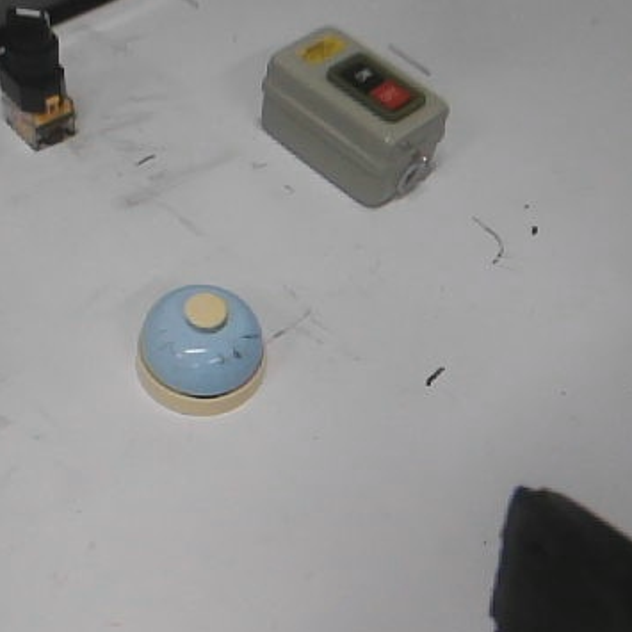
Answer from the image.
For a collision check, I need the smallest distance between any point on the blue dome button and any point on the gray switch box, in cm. 12.9 centimetres
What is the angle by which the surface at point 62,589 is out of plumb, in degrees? 90 degrees
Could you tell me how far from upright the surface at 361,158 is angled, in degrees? 0 degrees
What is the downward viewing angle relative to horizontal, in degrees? 50 degrees
